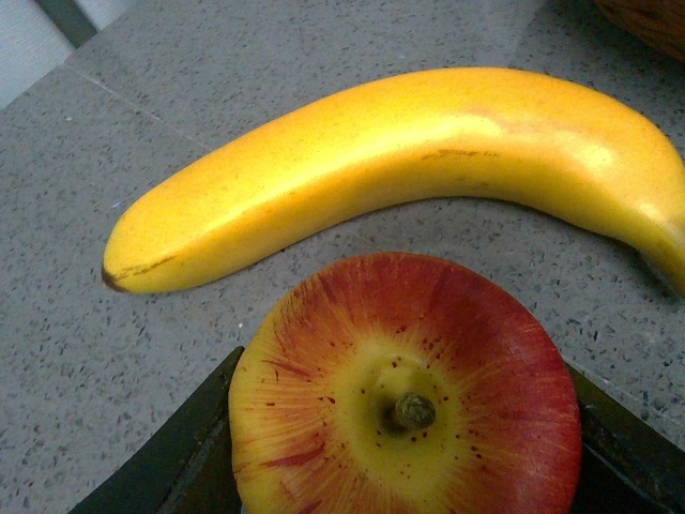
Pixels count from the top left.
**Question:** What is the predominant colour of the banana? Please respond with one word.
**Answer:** Yellow

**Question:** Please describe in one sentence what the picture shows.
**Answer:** A red and yellow apple is positioned at the bottom of the view, between dark gripper parts, with a curved yellow banana lying beyond it on a grey speckled surface.

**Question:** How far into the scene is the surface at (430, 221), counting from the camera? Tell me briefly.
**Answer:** 0.155m, roughly.

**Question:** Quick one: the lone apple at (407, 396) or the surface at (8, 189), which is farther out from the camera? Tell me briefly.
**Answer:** The surface at (8, 189) is more distant.

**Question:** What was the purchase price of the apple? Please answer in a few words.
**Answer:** The photo cannot show that.

